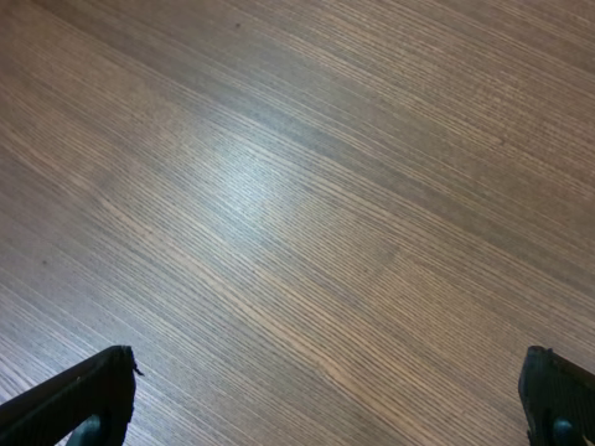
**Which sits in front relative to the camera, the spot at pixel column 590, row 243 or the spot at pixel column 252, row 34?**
the spot at pixel column 590, row 243

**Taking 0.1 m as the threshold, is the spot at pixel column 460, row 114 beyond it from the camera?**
yep

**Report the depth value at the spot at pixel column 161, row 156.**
roughly 0.309 m

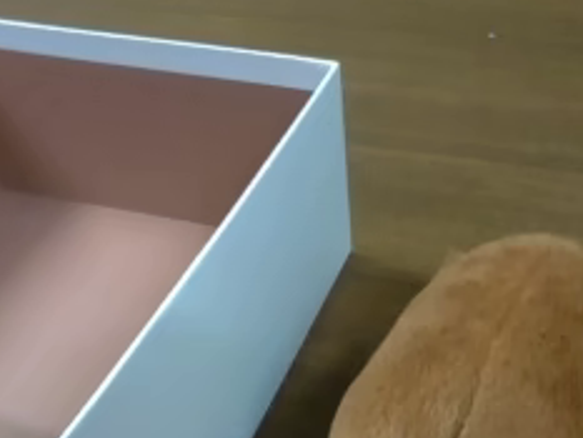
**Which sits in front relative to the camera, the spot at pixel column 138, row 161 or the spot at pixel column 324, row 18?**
the spot at pixel column 138, row 161

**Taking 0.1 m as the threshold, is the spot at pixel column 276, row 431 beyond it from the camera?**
yep

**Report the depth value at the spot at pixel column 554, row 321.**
roughly 0.196 m

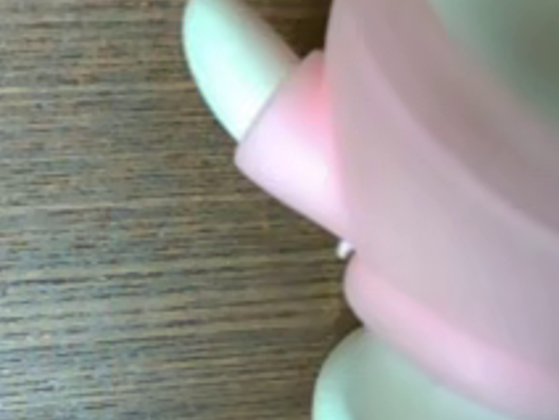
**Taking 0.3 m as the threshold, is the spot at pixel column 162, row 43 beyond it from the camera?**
nope

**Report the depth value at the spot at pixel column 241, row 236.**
roughly 0.115 m

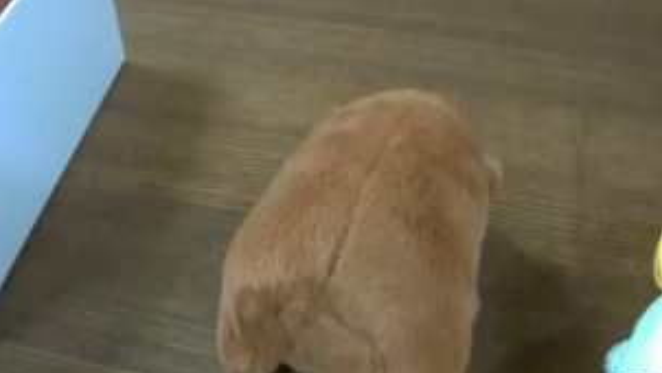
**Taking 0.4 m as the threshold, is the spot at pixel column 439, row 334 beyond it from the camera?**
nope

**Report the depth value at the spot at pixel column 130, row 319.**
roughly 0.270 m

